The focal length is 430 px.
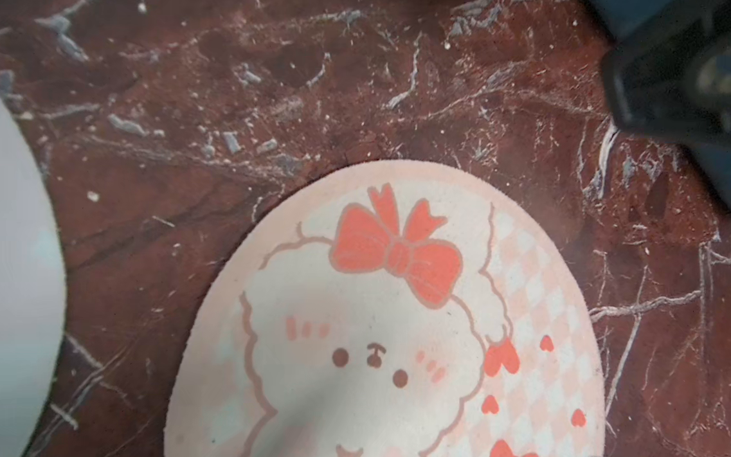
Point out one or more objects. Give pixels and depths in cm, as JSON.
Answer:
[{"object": "red bow", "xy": [362, 241], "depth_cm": 15.9}]

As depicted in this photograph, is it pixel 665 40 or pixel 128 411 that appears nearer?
pixel 665 40

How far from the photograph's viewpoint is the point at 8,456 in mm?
113

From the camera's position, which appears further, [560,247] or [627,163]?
[627,163]

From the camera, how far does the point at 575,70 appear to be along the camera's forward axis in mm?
218

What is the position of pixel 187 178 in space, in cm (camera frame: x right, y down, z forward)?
(-5.8, -1.5, 14.0)

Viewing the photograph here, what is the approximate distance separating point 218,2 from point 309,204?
0.239ft

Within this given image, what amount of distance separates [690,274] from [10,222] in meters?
0.297

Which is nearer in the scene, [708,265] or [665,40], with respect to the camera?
[665,40]

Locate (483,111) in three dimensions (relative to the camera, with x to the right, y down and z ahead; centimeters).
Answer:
(5.2, -4.8, 19.2)

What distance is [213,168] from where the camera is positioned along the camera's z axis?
0.471 ft

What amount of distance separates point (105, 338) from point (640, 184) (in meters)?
0.247

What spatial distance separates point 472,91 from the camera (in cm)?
19.1

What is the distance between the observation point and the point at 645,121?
0.083m

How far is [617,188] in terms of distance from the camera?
22.0 cm

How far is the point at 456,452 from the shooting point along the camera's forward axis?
0.163 metres

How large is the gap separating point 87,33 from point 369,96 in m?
0.095

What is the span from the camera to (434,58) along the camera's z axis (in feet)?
0.607
